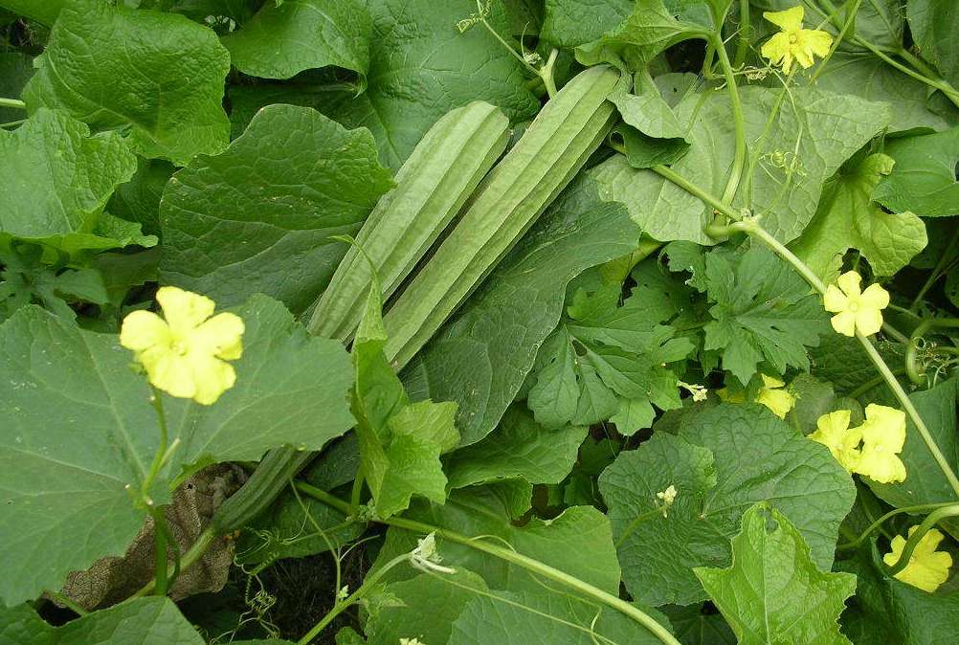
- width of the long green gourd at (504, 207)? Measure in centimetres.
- 4.4 centimeters
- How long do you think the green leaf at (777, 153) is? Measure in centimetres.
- 22.4 centimeters
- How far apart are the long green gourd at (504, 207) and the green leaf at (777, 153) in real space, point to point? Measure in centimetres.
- 21.1 centimeters
